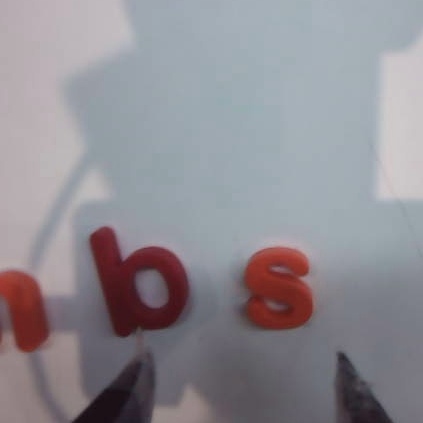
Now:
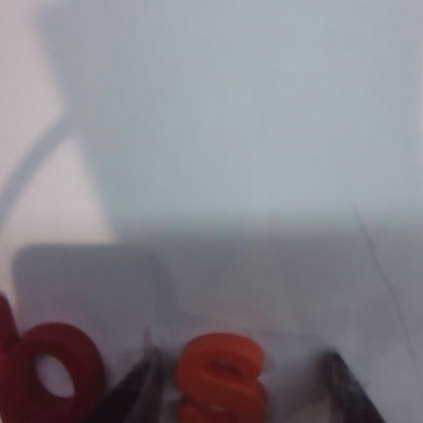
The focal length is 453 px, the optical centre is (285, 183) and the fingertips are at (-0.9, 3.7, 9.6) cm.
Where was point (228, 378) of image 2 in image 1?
[285, 278]
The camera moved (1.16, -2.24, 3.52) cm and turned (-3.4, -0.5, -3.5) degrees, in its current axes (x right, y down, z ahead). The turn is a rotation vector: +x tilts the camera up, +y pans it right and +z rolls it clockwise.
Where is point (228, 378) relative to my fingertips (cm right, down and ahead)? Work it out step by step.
Match in image 1: (285, 278)
Lens distortion: small
Corrected for the turn = (285, 278) rotated by (3.4, 0.5, 3.5) degrees = (284, 250)
Shift in y = 250 - 378 = -128 px
Pixels from centre = 250 - 183 = 67 px
Depth = (focal length * move down - pixels from centre * move ahead) / shift = (453 * (-2.24) - 67 * 3.52) / (-128) = (-1014.72 - 235.84) / (-128) = -1250.56 / (-128) = 9.8 cm
Right of the camera = (x - centre x) * depth / focal length = (228 - 285) * 9.8 / 453 = -1.2 cm
Down from the camera = (y - centre y) * depth / focal length = (378 - 183) * 9.8 / 453 = 4.2 cm
Offset = (right, down, depth) - fingertips = (-1.2, 4.2, 9.8) - (-0.9, 3.7, 9.6) = (-0.3, 0.5, 0.2) cm
Between the fingers? yes
